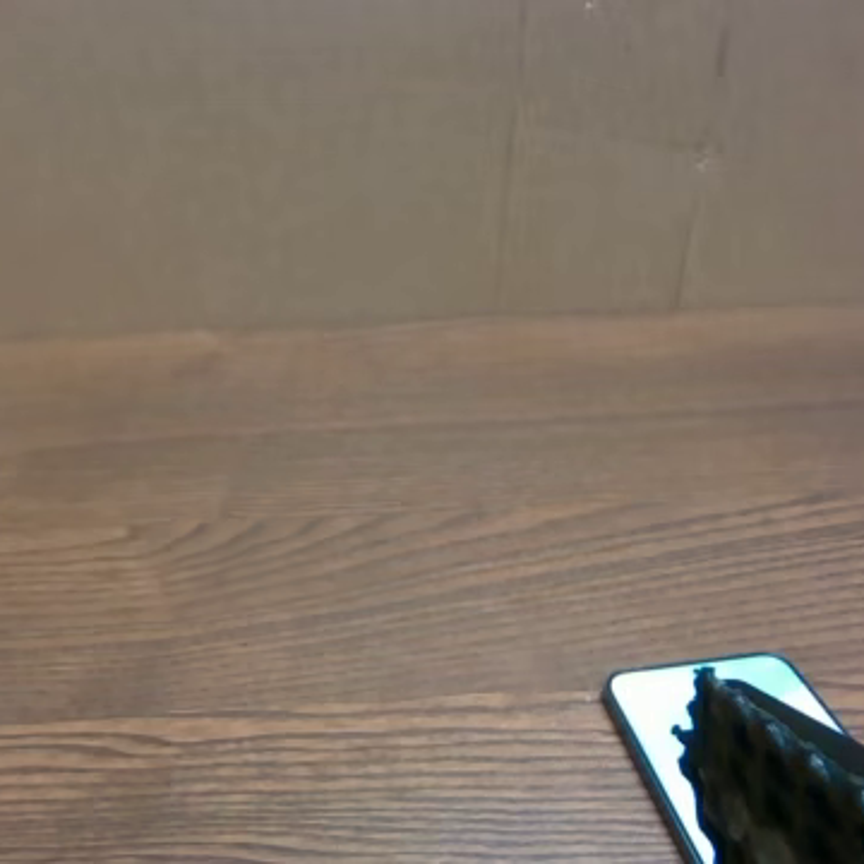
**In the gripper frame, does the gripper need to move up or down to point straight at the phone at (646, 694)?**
down

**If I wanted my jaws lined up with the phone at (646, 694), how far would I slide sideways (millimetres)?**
right by 121

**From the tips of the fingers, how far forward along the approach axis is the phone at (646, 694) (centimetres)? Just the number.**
14.9

